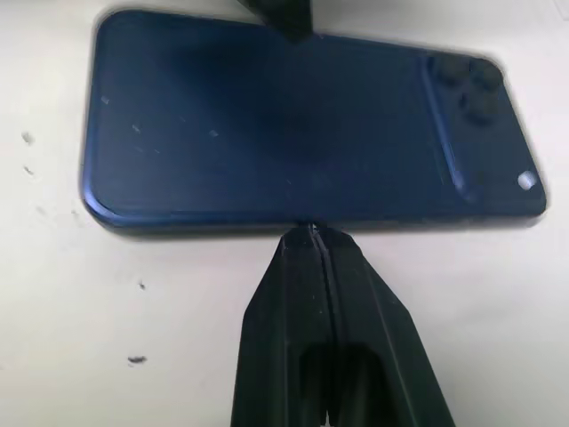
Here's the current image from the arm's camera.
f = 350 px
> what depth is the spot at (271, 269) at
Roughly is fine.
Approx. 3 inches.
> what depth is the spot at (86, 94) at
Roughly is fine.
Approx. 4 inches.
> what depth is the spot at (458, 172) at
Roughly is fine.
Approx. 5 inches.
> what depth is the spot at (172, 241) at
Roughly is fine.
Approx. 4 inches.
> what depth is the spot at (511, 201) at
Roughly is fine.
Approx. 5 inches.
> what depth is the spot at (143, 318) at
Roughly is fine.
Approx. 4 inches.
